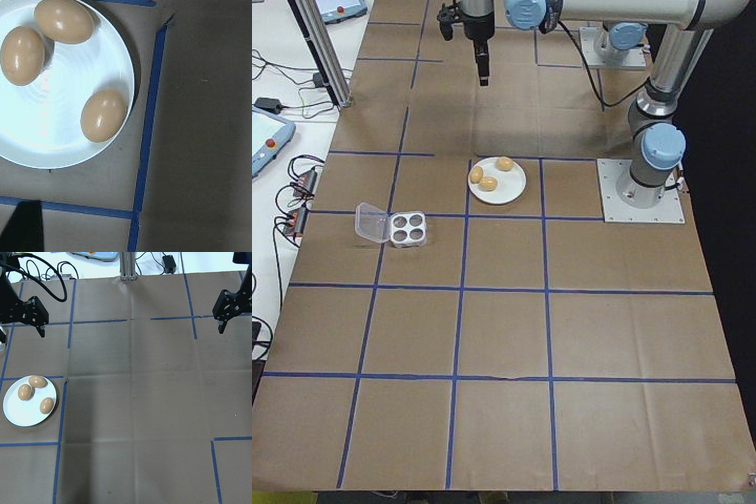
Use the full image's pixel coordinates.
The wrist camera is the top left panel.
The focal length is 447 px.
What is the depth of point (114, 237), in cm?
50.3
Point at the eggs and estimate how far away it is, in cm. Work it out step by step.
Location: (63, 18)
Edge pixels: (34, 11), (95, 29)
Span in pixels = sqrt((95 - 34)**2 + (29 - 11)**2) = 64 px
Real span ~ 6.0 cm
Depth = focal length * real span / span in pixels = 447 * 6.0 / 64 = 41.9 cm
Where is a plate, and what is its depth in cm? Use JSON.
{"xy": [39, 116], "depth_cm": 47.1}
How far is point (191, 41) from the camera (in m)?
0.45
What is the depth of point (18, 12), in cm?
44.3
